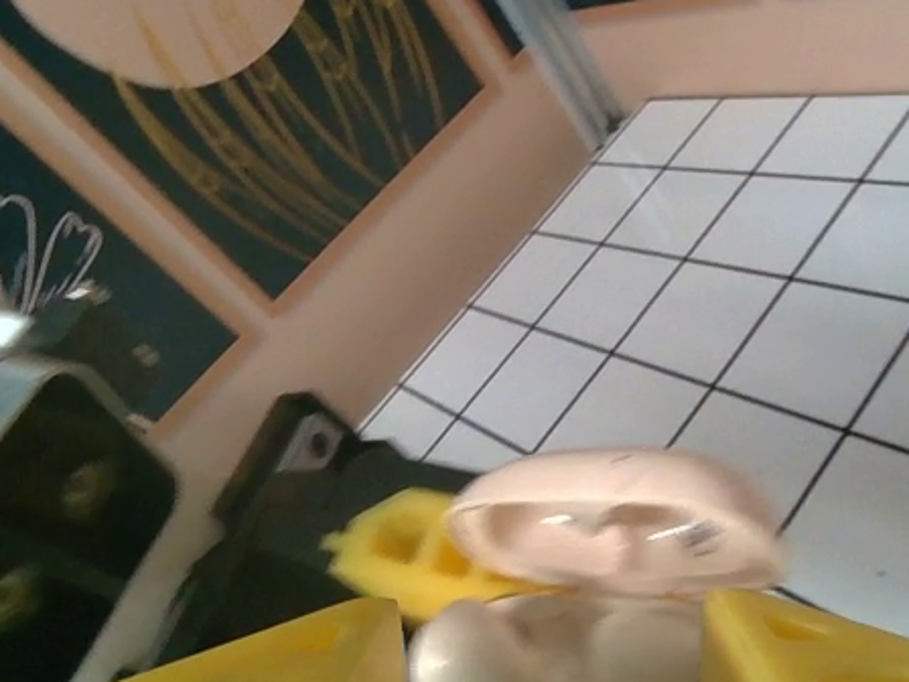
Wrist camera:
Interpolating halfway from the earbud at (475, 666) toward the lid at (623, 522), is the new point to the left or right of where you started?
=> Right
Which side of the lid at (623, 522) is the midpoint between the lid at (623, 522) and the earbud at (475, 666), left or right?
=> Left
